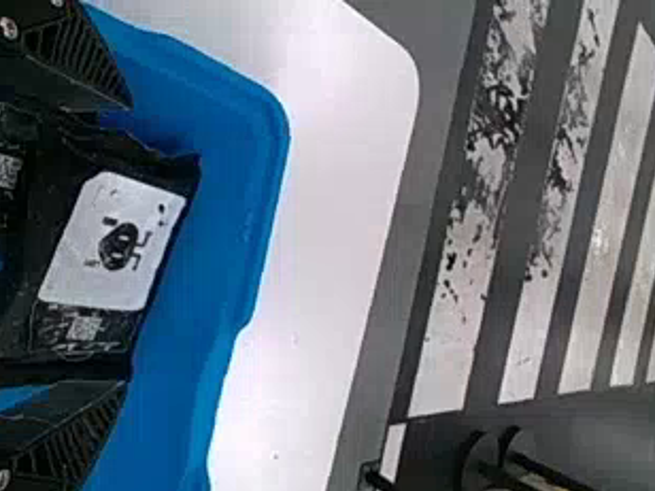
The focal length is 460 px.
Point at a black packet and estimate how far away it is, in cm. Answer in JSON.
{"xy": [109, 192], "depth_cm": 20.8}
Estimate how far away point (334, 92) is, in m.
0.35
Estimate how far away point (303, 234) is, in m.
0.35
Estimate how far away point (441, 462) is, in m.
2.01
